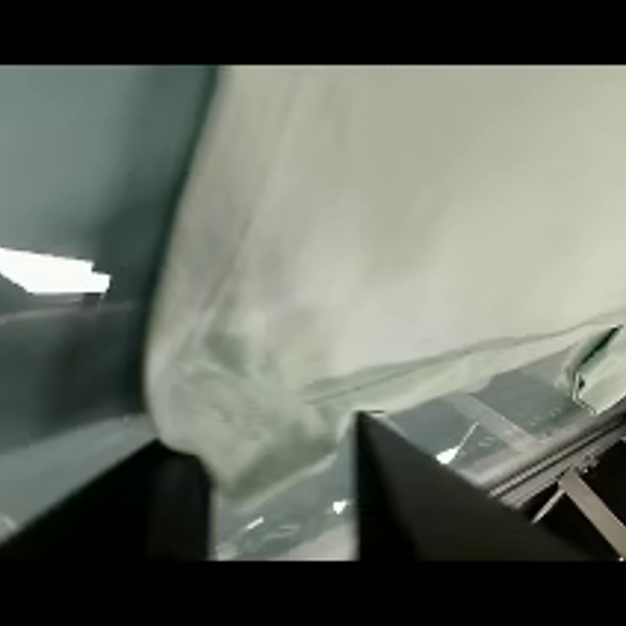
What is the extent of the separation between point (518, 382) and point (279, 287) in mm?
198

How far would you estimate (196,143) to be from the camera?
0.115 m

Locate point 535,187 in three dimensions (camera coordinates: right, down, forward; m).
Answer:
(0.063, -0.036, 0.204)

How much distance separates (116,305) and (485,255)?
12.1cm

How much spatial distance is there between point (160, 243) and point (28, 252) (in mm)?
24

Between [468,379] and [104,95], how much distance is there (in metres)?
0.201

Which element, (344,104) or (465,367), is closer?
(344,104)

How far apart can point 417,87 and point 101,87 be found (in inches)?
2.66

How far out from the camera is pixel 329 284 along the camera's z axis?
6.59 inches

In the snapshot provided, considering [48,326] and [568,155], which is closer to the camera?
[48,326]

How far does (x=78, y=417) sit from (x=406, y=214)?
0.284 ft

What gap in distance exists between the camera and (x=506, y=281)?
234 mm

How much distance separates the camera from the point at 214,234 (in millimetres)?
132

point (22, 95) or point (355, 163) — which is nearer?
point (22, 95)

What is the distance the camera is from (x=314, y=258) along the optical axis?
157 mm

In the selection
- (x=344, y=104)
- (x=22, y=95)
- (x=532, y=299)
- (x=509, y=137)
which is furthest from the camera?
(x=532, y=299)

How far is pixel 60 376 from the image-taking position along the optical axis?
13.0 centimetres

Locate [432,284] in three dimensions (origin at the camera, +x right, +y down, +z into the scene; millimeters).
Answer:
(34, -8, 201)

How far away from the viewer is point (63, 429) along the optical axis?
14.0 cm

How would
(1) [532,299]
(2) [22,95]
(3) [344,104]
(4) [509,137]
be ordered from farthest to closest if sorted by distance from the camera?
(1) [532,299] → (4) [509,137] → (3) [344,104] → (2) [22,95]

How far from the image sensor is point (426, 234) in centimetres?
18.1

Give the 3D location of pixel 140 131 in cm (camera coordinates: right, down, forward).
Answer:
(-2.6, -2.8, 10.7)

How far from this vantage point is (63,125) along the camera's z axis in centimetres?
9.9
